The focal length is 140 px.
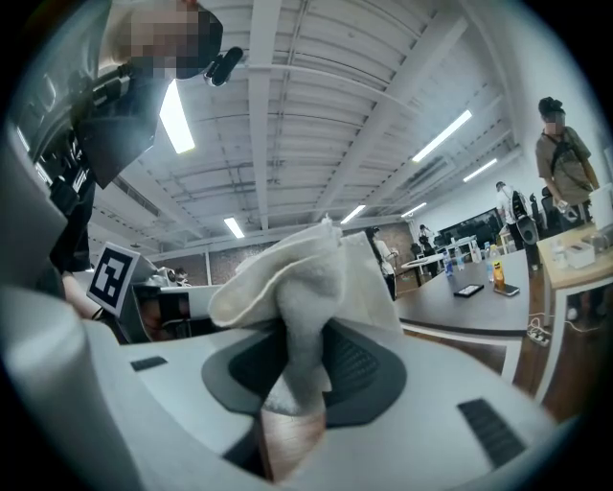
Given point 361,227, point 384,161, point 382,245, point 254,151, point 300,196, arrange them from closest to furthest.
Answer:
point 254,151, point 382,245, point 384,161, point 300,196, point 361,227

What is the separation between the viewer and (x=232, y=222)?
2.76 metres

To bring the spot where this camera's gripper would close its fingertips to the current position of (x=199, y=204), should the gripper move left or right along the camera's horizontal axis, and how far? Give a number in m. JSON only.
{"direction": "left", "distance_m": 2.255}

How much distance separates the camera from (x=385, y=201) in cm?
430.3

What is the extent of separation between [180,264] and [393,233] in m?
7.71

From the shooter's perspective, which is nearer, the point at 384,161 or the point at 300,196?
the point at 384,161

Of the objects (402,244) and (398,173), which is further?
(402,244)

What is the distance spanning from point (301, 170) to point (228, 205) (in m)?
1.82

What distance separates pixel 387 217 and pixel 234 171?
5199 mm

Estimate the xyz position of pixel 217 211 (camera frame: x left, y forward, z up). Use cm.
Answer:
(208.3, 310.0, 75.8)

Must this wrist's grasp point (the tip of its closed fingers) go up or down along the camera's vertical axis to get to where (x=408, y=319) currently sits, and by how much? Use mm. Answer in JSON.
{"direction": "down", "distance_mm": 330}

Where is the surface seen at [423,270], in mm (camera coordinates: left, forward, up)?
(-4162, 4201, -972)

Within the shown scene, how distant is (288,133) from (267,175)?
880mm

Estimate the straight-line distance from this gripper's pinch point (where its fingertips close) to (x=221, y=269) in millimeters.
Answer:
4690

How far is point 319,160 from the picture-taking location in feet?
7.71

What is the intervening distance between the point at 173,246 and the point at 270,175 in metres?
4.00

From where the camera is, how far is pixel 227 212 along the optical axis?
3.27 metres

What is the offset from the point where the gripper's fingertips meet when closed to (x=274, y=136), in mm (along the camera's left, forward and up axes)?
(417, 1593, 1516)

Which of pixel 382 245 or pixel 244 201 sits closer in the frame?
pixel 382 245

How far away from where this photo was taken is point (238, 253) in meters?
4.22

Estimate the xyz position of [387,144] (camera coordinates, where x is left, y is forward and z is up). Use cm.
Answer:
(-150.9, 214.1, 181.8)

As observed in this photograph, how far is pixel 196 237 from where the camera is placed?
12.253ft

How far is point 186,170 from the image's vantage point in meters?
1.73

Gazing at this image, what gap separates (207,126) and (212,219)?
2.49m

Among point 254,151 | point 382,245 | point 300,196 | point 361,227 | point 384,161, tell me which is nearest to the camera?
point 254,151

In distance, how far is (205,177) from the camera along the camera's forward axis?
203.6 cm

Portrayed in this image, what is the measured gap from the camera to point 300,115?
147.1 cm
